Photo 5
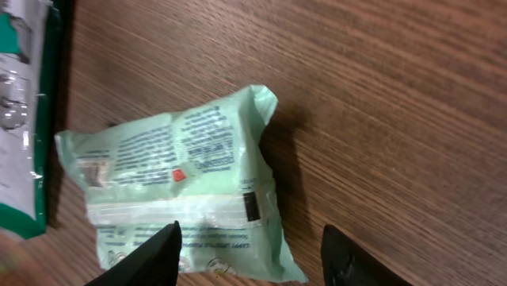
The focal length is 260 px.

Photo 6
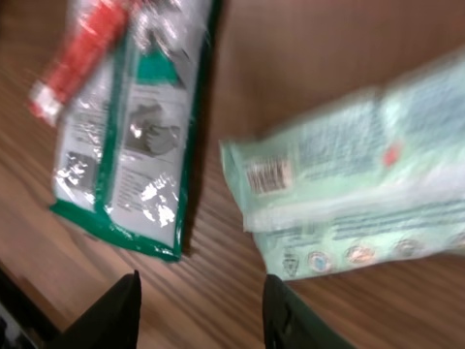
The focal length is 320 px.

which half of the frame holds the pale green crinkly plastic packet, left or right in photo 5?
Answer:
left
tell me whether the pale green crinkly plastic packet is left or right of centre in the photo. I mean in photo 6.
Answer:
right
